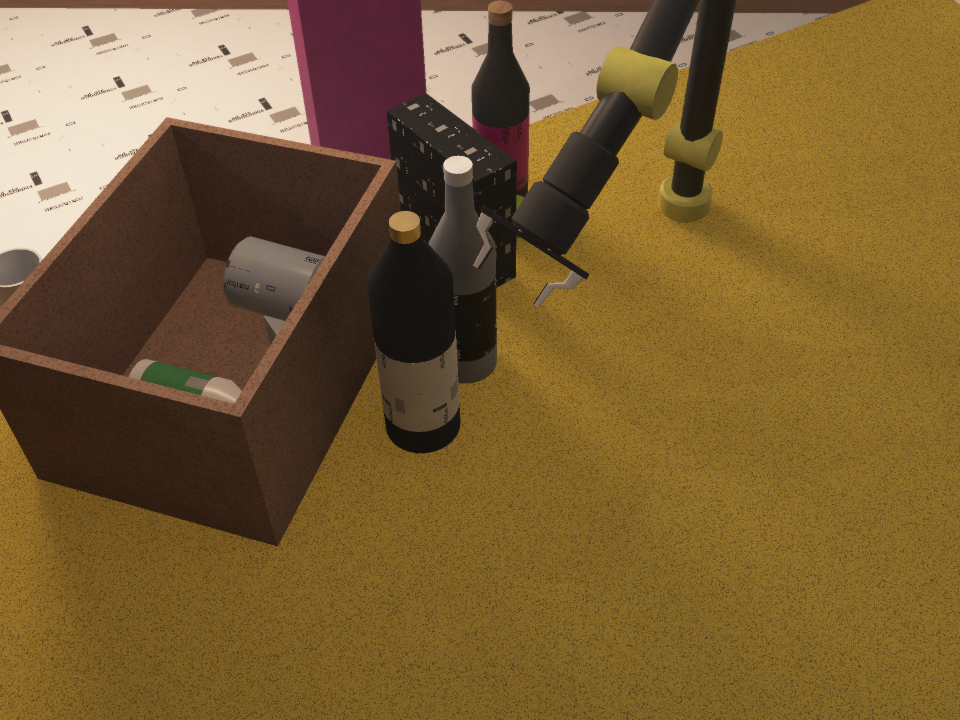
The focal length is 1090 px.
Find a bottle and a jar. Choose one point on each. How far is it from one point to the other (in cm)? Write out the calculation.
Bottle: pixel (467, 279), depth ≈ 119.4 cm
Jar: pixel (268, 276), depth ≈ 125.0 cm
Offset in the image plane ≈ 22.9 cm
Depth offset = 125.0 - 119.4 = 5.6 cm
Straight-line distance = √(offset in the image plane² + depth offset²) = √(22.9² + 5.6²) = 23.6 cm
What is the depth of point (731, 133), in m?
1.647
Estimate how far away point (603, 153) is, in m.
1.039
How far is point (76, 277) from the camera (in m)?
1.203
